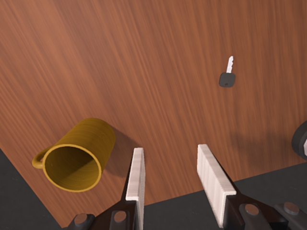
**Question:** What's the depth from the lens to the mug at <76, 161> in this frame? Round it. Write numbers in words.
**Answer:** twenty-nine centimetres

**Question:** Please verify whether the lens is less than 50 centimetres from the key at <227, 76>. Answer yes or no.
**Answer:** yes

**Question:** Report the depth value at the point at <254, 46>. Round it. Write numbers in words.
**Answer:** twenty-six centimetres

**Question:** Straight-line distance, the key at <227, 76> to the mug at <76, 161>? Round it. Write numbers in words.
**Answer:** twenty-nine centimetres

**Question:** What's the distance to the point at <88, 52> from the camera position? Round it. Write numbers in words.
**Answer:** twenty-six centimetres

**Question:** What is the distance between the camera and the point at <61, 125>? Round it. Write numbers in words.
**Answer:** thirty centimetres

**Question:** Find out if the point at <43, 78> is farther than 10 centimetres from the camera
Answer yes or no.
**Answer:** yes

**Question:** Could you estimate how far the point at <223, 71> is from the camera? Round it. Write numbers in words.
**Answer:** twenty-seven centimetres

